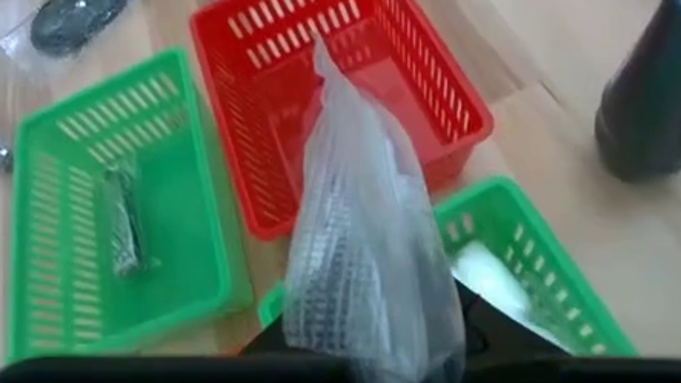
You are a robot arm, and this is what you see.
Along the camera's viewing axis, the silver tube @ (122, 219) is 0.294 m out.
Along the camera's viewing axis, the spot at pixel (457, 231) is 0.209 m out.
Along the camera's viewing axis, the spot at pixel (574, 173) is 0.247 m out.
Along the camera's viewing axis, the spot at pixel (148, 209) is 0.303 m out.
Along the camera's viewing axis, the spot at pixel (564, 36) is 0.278 m out.
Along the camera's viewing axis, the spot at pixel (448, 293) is 0.077 m out.
